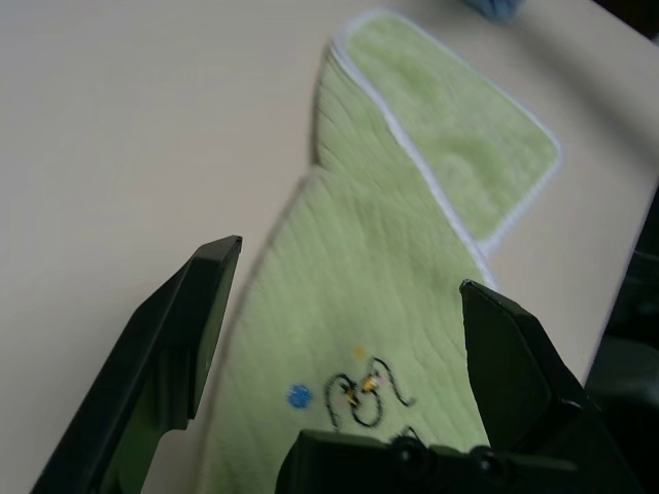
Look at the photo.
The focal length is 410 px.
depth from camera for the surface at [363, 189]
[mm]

252 mm

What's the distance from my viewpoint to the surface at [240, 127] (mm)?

248 mm

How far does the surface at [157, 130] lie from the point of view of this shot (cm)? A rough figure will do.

23 cm

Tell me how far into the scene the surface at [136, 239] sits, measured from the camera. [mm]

197 mm

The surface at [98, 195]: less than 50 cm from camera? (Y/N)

Y

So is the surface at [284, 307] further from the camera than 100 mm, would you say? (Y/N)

Y

